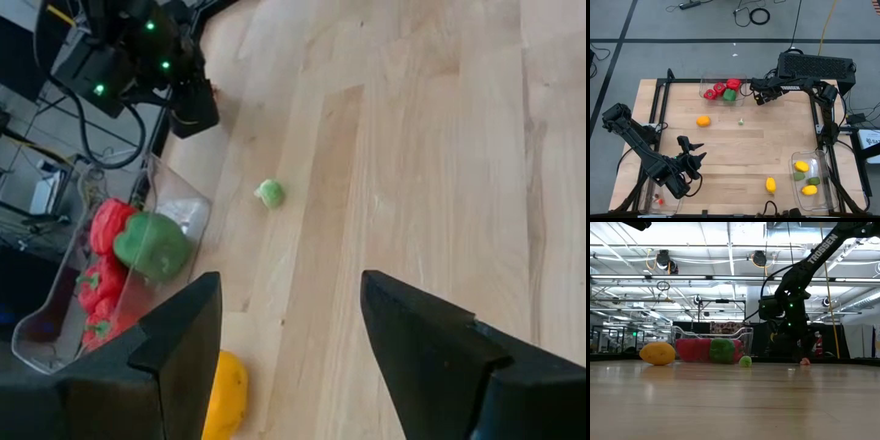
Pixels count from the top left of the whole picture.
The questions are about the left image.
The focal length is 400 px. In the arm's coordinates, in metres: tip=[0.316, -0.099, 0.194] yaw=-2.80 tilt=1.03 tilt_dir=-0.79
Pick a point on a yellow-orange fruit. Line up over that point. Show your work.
Yellow-orange fruit: pixel (223, 391)
Where the gripper would land: (456, 389)
Gap right in the image ~ -0.170 m
Gap up in the image ~ 0.009 m
Image right, in the arm's axes = (cos(yaw), sin(yaw)) = (cos(-2.80), sin(-2.80)) = (-0.942, -0.335)
Image up, in the arm's axes = (-sin(yaw), cos(yaw)) = (0.335, -0.942)
Move = gap right * image right + gap up * image up = -0.170 * (-0.942, -0.335) + 0.009 * (0.335, -0.942) = (0.163, 0.048) m
New position = tip + move = (0.316, -0.099) + (0.163, 0.048) = (0.479, -0.051) m
Length of the move = sqrt(0.163**2 + 0.048**2) = 0.170 m
Lined up before the move (within 0.02 m)? 0.170 >= 0.02, so no
